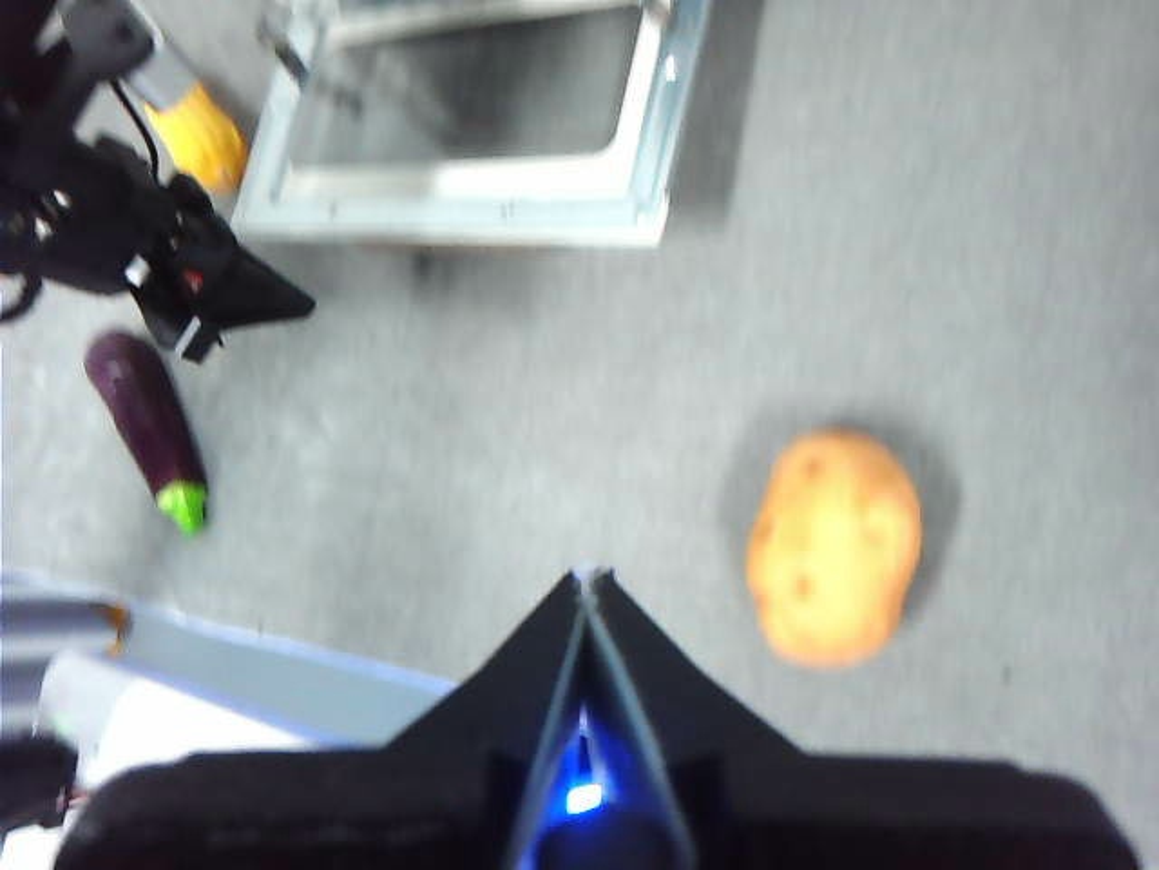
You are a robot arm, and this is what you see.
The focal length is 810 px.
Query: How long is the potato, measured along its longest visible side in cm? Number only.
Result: 9.6
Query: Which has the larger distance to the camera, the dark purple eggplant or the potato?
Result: dark purple eggplant
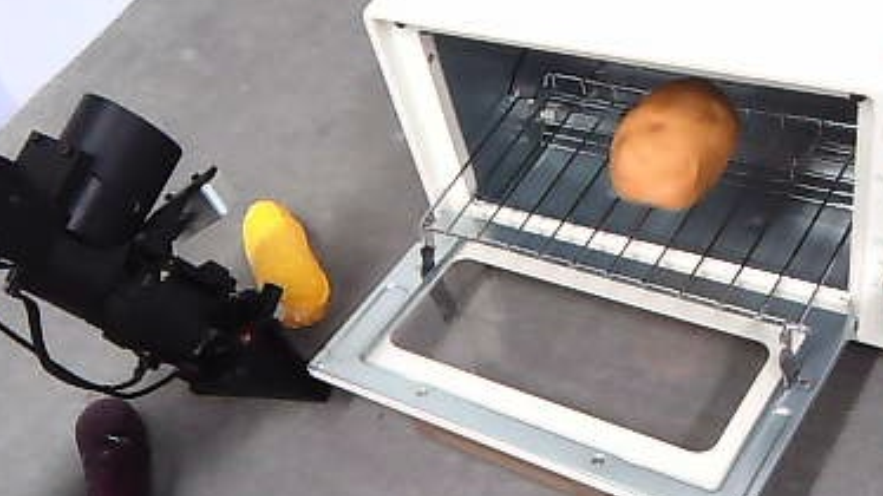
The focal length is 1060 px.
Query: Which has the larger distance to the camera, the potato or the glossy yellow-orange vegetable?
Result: glossy yellow-orange vegetable
